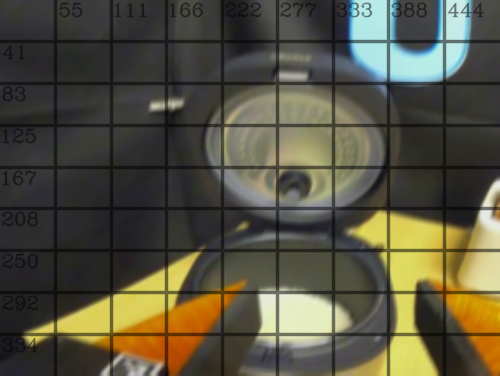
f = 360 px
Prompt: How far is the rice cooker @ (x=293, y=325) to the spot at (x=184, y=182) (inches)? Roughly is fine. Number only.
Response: 30

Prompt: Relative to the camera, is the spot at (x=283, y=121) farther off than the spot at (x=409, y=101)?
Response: No.

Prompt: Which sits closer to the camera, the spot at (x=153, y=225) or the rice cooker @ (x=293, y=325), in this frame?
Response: rice cooker @ (x=293, y=325)

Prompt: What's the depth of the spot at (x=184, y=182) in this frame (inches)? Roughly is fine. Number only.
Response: 44

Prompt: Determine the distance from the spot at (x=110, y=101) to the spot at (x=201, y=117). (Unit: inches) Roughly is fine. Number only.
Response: 24

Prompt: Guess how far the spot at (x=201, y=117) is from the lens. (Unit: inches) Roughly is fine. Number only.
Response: 15

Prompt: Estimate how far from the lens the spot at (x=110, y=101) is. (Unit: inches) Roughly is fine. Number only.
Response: 35

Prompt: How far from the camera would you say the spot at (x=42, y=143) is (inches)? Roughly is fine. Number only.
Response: 31

